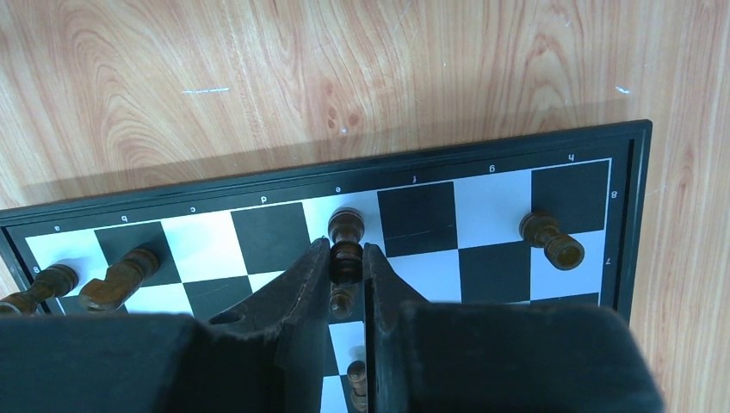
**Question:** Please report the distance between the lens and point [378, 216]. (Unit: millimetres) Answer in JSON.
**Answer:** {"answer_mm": 177}

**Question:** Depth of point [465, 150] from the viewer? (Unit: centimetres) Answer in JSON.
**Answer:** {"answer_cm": 16.5}

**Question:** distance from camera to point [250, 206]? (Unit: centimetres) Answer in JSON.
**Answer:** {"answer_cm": 17.6}

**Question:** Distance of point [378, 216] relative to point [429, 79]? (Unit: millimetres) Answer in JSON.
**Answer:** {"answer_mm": 69}

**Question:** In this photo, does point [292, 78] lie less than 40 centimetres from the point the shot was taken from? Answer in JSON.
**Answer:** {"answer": true}

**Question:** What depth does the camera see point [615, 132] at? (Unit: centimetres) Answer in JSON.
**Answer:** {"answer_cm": 16.1}

